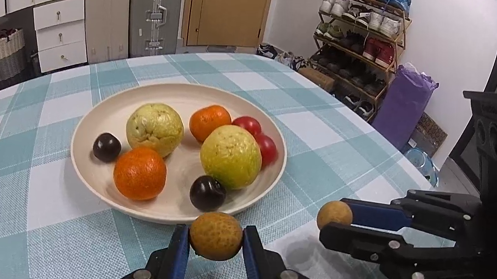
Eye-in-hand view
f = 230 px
Q: If this photo were printed as a transparency, would the cream plate at 86,146 appear on the left or right when viewed face-down?
A: right
Q: Which vertical edge of the frame is not the closest one to the purple roll, right or left?
A: left
